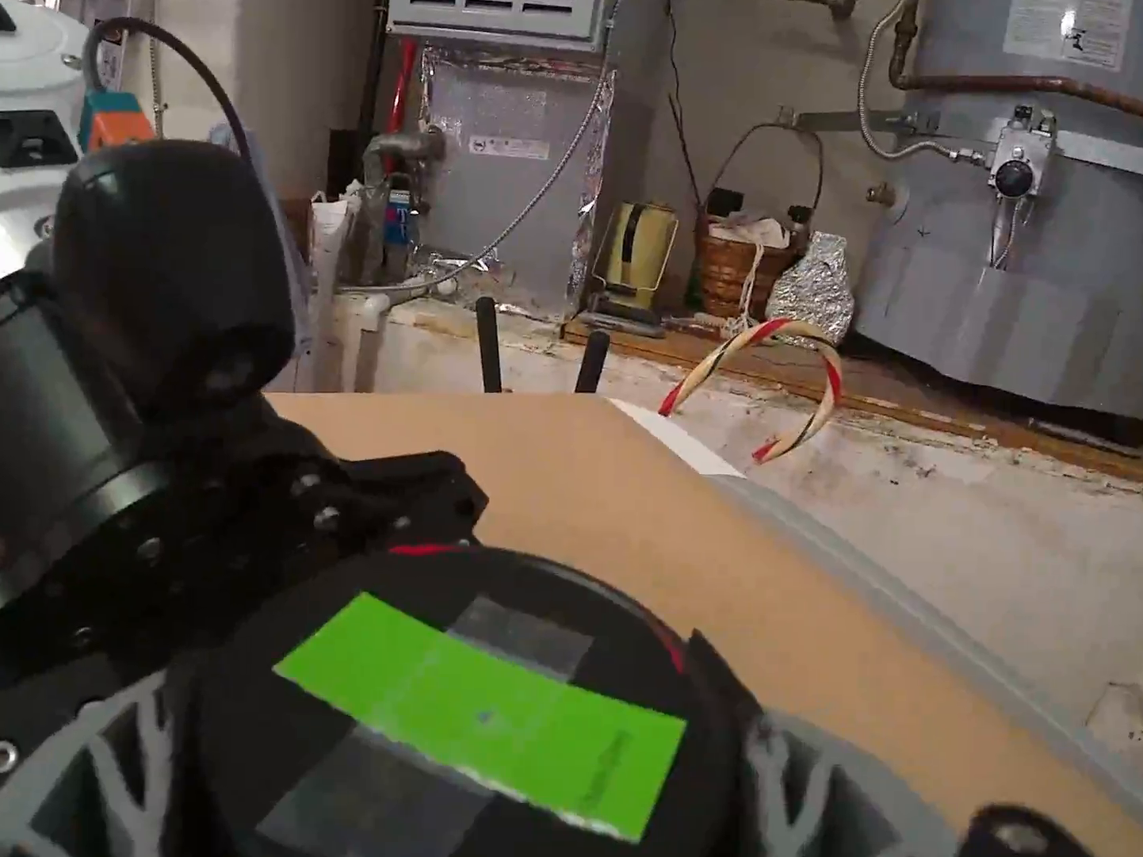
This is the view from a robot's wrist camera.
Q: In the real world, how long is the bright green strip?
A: around 0.050 m
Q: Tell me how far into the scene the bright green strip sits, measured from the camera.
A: around 0.094 m
